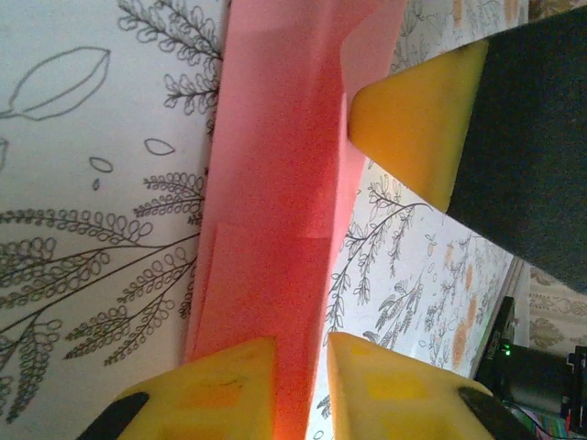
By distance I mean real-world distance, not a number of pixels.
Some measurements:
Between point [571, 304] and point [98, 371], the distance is 733 millimeters.
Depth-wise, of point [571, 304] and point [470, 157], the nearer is point [470, 157].
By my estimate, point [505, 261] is 441 millimeters from the camera.
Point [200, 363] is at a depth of 75 millimeters.
